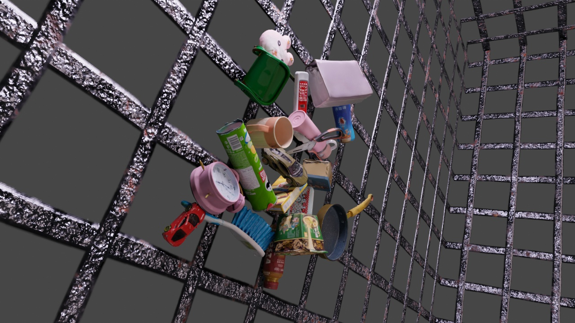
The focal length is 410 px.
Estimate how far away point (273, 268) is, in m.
1.127
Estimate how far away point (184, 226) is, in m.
0.878
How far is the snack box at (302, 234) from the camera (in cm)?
111.1
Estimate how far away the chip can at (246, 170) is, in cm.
101.9
